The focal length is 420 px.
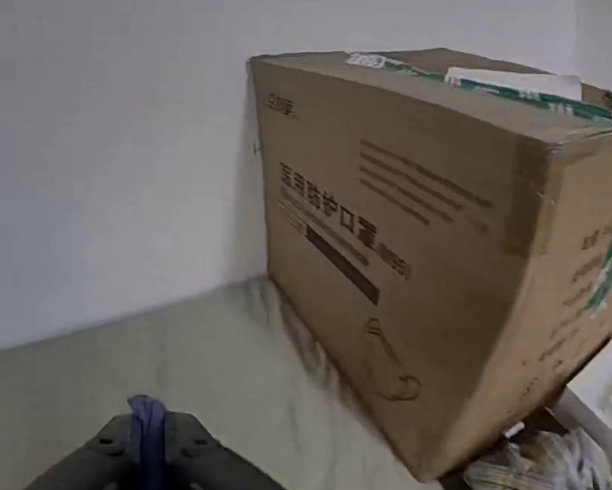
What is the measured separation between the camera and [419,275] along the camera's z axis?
1.699 feet

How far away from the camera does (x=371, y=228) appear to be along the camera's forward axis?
0.589 meters

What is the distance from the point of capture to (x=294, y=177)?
759mm

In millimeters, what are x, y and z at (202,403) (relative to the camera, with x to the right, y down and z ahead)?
(-163, 272, 662)

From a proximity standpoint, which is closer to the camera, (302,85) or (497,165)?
(497,165)

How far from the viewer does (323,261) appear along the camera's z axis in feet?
2.424

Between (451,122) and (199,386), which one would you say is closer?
(451,122)

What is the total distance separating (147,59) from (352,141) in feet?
1.284

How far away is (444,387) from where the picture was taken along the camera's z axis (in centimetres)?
50.8

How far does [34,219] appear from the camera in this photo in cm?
65.8

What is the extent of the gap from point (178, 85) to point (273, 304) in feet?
1.623

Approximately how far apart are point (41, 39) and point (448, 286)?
0.705m

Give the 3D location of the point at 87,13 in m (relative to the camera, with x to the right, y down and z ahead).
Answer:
(-0.335, -0.400, 0.561)

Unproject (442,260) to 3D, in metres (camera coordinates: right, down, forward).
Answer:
(0.159, 0.017, 0.475)

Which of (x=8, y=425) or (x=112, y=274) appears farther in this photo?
(x=112, y=274)

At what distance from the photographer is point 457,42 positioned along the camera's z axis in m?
1.032

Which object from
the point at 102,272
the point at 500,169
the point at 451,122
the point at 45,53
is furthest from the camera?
the point at 102,272

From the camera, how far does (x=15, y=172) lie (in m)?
0.603

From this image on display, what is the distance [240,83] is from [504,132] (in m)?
0.561

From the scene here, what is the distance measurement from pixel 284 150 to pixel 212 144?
15.1 centimetres

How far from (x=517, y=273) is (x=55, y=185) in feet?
2.379

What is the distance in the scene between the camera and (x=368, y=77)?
563 millimetres

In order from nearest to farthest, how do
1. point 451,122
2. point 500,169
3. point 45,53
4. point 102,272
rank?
point 500,169, point 451,122, point 45,53, point 102,272
